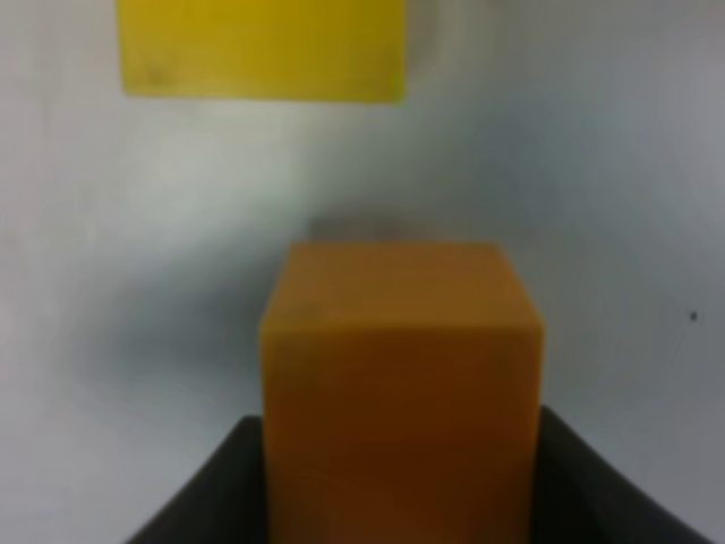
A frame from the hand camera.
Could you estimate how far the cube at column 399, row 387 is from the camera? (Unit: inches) 4.1
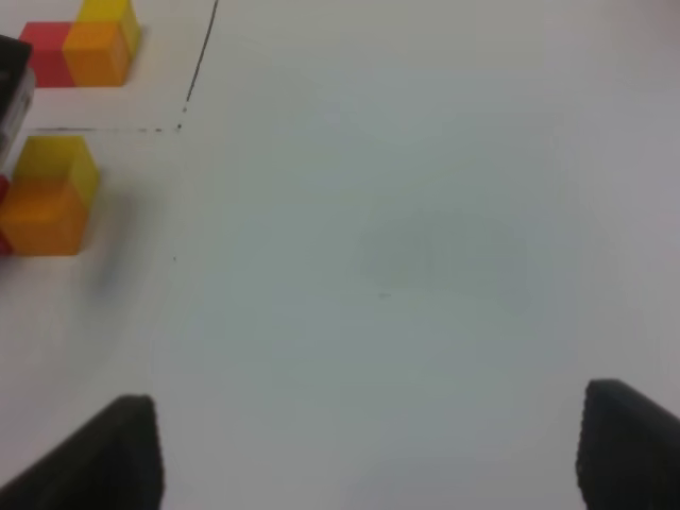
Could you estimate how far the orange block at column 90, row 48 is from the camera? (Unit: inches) 20.7
